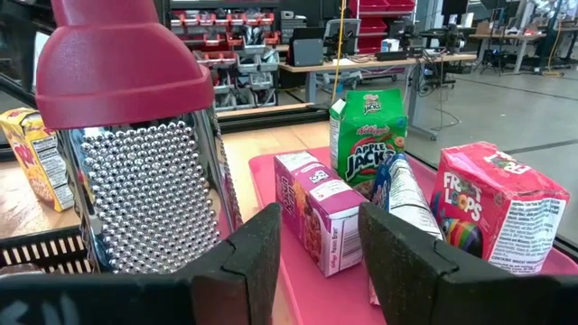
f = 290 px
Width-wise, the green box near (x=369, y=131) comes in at 8.4 centimeters.
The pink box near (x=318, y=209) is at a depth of 24.6 centimeters.
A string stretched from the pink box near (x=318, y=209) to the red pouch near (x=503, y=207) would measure 12.8 centimeters.
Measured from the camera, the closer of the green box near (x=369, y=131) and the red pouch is the red pouch.
